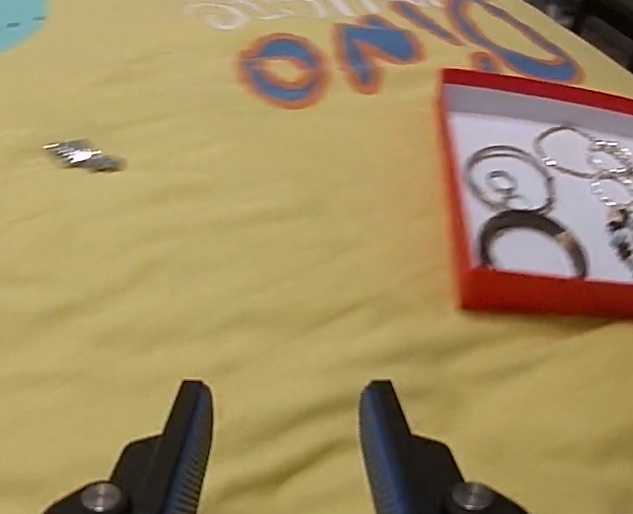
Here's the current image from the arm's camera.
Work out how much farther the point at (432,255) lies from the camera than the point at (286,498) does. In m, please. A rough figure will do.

About 0.10 metres

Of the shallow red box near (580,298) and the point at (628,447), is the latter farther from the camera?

Nope

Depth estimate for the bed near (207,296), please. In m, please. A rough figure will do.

About 0.29 metres

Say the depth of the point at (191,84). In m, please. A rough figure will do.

About 0.43 metres

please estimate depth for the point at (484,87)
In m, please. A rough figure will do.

About 0.41 metres

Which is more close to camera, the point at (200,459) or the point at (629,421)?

The point at (200,459)

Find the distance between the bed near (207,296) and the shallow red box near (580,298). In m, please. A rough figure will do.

About 0.21 metres

